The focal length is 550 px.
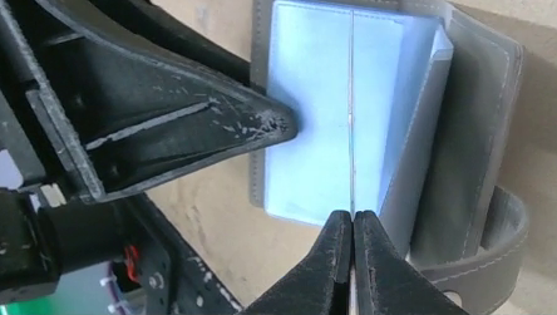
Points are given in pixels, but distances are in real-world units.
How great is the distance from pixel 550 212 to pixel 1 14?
0.203 m

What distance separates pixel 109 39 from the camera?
0.205m

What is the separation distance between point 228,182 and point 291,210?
0.143 metres

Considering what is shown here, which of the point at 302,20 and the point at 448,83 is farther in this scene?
the point at 302,20

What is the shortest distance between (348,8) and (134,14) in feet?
0.292

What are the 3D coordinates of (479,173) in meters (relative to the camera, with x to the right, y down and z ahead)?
(0.062, 0.005, 0.162)

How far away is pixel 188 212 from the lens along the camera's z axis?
43.0 cm

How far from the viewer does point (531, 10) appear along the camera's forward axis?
17.4cm

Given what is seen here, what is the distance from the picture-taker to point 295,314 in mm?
79

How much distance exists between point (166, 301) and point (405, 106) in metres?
0.333

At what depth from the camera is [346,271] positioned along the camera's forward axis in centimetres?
9.9

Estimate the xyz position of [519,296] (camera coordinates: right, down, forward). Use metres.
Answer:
(0.093, 0.054, 0.199)

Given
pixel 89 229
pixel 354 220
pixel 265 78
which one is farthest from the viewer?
pixel 89 229

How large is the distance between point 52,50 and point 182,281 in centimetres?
27.8

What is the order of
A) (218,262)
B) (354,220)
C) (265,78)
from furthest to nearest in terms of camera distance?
(218,262)
(265,78)
(354,220)

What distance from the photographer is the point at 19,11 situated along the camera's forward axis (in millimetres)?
204

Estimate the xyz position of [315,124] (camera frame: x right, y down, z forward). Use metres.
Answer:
(0.015, -0.013, 0.217)

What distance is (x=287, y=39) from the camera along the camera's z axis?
215 millimetres

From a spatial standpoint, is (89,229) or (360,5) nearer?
(360,5)

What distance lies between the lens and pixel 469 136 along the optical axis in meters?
0.169

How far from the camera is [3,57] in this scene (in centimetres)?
21.1

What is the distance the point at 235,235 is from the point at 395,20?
0.219 meters

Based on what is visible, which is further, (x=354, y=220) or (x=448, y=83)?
(x=448, y=83)
